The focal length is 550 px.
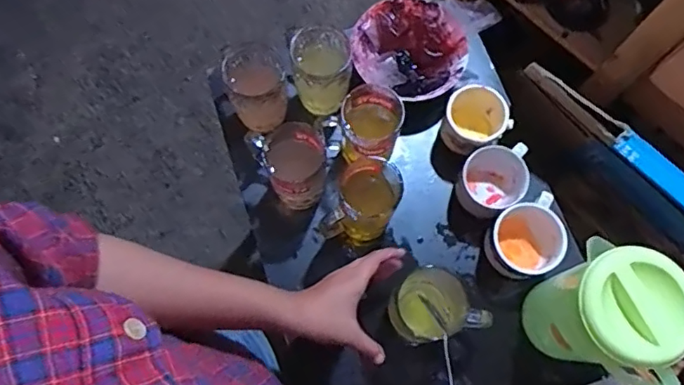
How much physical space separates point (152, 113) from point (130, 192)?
0.822 ft

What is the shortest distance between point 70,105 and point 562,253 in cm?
146.3

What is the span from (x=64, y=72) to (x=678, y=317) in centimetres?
168.2

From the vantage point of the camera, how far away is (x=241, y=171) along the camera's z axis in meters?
0.741

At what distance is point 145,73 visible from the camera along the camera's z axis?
1.665m

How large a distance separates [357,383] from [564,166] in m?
0.591

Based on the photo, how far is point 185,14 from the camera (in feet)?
5.487

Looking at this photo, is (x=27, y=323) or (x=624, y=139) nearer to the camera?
(x=27, y=323)

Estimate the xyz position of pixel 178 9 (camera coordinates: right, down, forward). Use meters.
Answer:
(-0.493, -0.552, 1.671)

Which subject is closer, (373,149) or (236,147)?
(373,149)

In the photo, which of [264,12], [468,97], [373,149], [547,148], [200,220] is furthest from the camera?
[264,12]

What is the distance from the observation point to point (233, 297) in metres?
0.532

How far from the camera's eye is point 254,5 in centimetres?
191.8

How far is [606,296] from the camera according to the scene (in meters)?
0.514

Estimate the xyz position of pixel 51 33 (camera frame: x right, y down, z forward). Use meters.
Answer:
(-0.895, -0.490, 1.707)

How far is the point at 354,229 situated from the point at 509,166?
225 mm

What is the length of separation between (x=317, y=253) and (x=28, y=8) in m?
1.477

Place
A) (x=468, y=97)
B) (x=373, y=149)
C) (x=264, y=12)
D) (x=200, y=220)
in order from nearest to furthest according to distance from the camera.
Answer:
(x=373, y=149)
(x=468, y=97)
(x=200, y=220)
(x=264, y=12)

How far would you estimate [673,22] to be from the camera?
0.690 m

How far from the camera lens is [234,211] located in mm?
1538

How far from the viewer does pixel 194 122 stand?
1.612 metres

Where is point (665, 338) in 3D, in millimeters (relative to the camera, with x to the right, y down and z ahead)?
(291, 132, 498)

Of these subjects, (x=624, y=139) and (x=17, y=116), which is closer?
(x=624, y=139)
